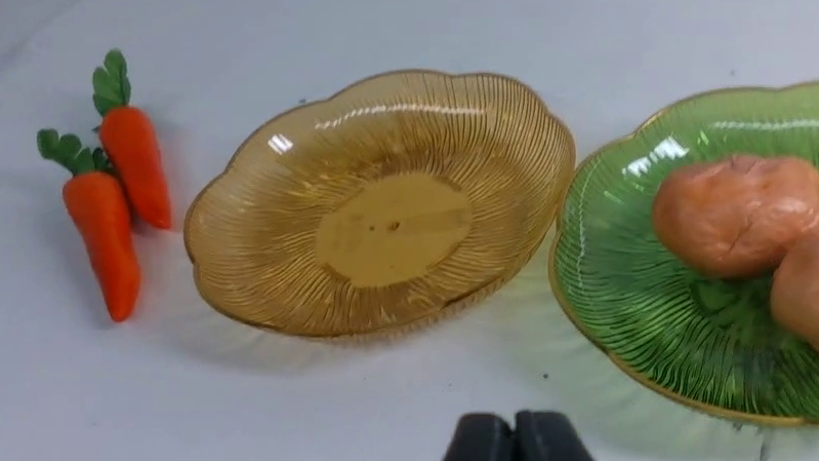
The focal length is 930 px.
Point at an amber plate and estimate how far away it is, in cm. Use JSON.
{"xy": [373, 215], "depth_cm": 57.3}
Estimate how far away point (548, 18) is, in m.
0.76
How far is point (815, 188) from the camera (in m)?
0.47
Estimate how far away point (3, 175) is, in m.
0.76
